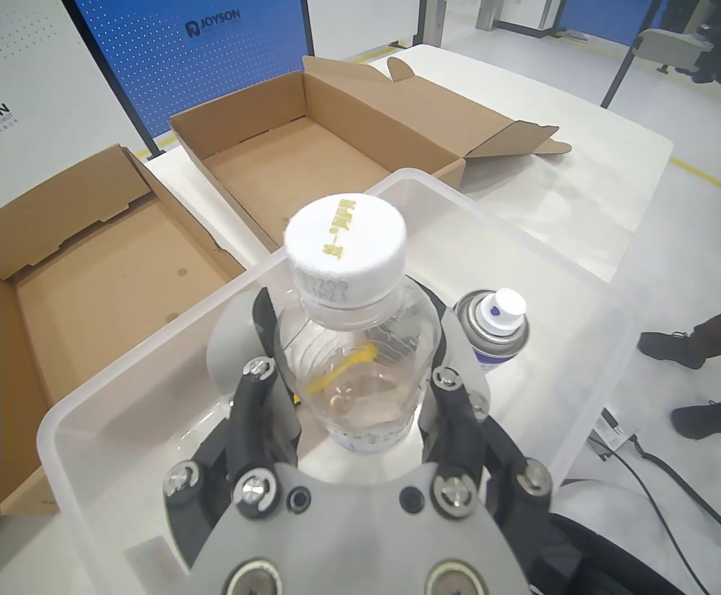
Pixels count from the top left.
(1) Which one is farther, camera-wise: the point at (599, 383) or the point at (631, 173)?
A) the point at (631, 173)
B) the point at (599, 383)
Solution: A)
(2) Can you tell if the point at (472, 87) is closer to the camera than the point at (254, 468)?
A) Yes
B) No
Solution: B)
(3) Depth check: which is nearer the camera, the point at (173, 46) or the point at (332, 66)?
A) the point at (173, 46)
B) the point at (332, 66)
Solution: B)
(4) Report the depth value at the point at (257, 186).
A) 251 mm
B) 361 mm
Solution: B)
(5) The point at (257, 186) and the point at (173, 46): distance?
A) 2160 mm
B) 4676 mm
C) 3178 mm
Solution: A)
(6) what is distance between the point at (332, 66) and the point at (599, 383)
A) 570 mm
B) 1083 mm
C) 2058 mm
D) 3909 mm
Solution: A)
